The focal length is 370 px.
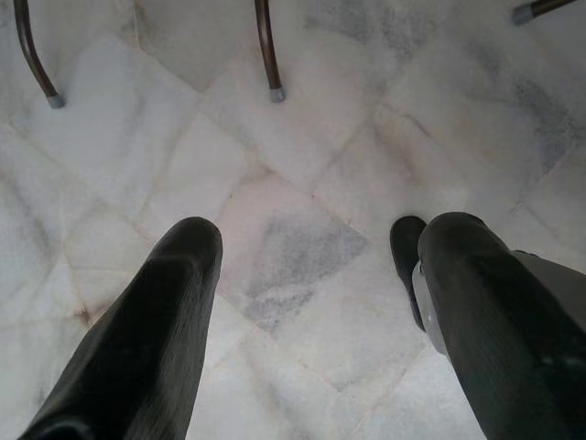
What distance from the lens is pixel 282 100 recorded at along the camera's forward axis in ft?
2.073

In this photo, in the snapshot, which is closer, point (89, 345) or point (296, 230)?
point (89, 345)

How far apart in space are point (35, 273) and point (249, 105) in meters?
0.540

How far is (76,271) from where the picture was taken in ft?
2.376

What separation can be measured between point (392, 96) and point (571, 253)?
0.365 m

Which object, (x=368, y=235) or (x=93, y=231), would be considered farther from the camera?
(x=93, y=231)

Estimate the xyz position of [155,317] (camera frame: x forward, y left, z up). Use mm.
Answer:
(62, 23, -16)

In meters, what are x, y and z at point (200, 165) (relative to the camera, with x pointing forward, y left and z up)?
(0.665, 0.166, 0.095)

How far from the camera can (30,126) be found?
29.09 inches

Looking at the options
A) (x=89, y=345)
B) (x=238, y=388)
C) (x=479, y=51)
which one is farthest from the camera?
(x=238, y=388)

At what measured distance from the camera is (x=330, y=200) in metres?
0.625

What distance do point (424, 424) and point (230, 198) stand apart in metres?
0.490

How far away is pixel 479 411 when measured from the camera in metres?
0.075

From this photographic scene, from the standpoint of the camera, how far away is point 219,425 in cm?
67.2

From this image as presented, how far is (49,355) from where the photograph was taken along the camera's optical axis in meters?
0.744

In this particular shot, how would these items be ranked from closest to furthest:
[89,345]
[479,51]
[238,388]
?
[89,345] < [479,51] < [238,388]

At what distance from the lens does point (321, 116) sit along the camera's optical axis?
0.625m

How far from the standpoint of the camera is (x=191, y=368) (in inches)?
2.99

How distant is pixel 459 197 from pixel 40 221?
77.3 cm

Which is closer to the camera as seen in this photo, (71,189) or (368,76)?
(368,76)

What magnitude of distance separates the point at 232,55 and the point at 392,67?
271 millimetres

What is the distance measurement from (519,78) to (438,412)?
1.768 ft

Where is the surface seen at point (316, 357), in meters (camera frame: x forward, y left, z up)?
(0.635, -0.037, -0.233)
